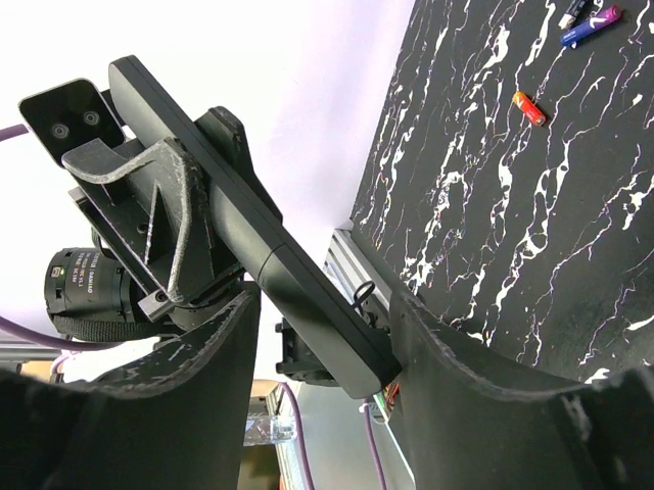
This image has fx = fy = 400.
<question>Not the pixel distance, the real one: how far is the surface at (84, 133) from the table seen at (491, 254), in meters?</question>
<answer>0.347</answer>
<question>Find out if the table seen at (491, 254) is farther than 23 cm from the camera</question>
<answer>yes</answer>
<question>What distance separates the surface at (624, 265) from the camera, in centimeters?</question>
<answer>27.2</answer>
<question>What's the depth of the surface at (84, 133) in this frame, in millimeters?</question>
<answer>230</answer>
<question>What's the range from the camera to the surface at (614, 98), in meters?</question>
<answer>0.291</answer>
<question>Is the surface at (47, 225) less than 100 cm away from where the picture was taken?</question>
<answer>yes</answer>
